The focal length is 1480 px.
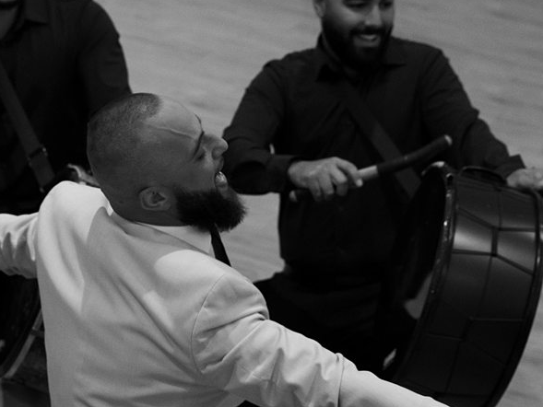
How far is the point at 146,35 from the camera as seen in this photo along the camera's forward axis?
5857 millimetres

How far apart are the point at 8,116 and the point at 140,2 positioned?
258 centimetres

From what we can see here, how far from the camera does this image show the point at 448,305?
292 cm

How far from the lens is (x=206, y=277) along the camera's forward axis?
2.38m

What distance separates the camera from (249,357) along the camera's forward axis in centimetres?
235

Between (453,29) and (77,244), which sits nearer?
(77,244)

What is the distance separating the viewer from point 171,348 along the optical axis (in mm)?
2417

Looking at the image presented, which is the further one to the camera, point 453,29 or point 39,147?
point 453,29

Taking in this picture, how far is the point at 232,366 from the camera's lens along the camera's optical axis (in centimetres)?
238

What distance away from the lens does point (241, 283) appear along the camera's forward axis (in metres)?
2.39

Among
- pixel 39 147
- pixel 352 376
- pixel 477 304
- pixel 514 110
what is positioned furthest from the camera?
pixel 514 110

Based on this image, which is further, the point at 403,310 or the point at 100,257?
the point at 403,310

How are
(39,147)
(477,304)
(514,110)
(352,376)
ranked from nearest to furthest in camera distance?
(352,376) → (477,304) → (39,147) → (514,110)

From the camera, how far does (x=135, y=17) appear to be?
19.8 feet

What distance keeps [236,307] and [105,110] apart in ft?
1.46

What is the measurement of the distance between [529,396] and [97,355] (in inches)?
65.9

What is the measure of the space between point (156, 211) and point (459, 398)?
86 centimetres

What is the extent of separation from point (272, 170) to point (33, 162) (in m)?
0.56

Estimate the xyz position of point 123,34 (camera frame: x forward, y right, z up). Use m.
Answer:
(5.83, -0.57, 0.65)

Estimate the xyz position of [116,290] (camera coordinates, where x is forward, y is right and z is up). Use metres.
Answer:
(2.46, -0.25, -0.14)

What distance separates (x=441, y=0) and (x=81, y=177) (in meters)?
3.83

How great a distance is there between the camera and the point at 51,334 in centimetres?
258

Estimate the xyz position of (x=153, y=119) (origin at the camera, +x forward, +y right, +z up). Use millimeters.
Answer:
(2485, -194, 139)
